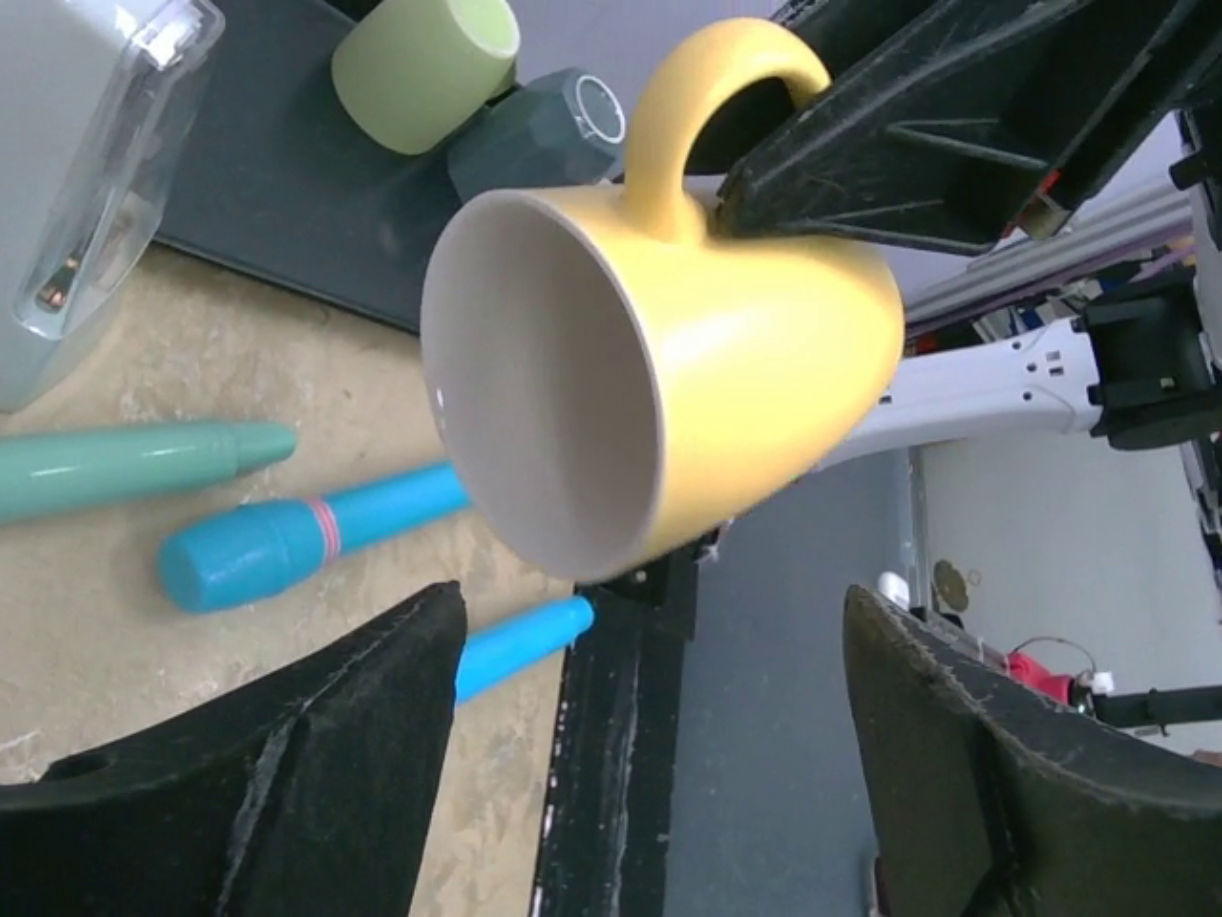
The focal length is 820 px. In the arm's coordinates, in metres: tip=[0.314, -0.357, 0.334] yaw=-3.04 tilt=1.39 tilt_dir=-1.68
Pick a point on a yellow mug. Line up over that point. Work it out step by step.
Yellow mug: at (663, 358)
Where the gripper would land: (87, 742)
Error right in the picture ≈ -0.020 m, ignoring height (the point only appears right of the landing spot because of the viewpoint)
Error up in the picture ≈ 0.033 m
Picture right, in the arm's axes = (cos(yaw), sin(yaw)) = (cos(-3.04), sin(-3.04)) = (-0.995, -0.101)
Picture up, in the arm's axes = (-sin(yaw), cos(yaw)) = (0.101, -0.995)
Move = error right · picture right + error up · picture up = -0.020 · (-0.995, -0.101) + 0.033 · (0.101, -0.995) = (0.023, -0.031) m
Goal = tip + move = (0.314, -0.357) + (0.023, -0.031) = (0.337, -0.388) m
Length of the move = √(0.023² + (-0.031)²) = 0.039 m
Lined up before the move (within 0.02 m)? 0.039 ≥ 0.02, so no
